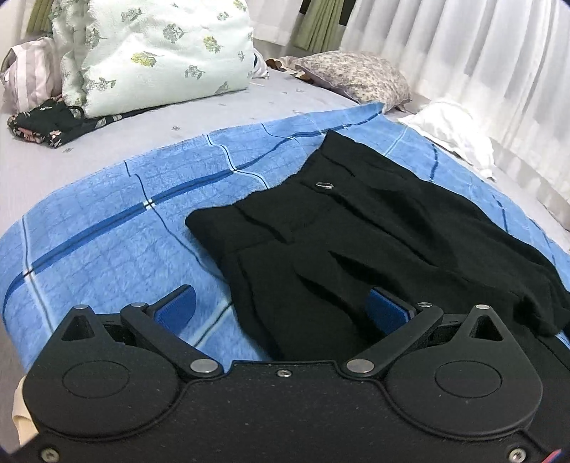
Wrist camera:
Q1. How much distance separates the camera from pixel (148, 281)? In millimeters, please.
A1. Approx. 140 mm

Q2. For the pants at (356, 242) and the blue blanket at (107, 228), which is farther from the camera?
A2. The pants

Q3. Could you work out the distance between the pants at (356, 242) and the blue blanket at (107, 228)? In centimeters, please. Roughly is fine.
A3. Approx. 18 cm

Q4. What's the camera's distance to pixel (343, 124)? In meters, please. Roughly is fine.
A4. Approx. 0.51 m

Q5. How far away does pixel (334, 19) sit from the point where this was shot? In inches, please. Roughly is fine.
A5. Approx. 49 in

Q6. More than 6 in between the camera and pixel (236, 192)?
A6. Yes

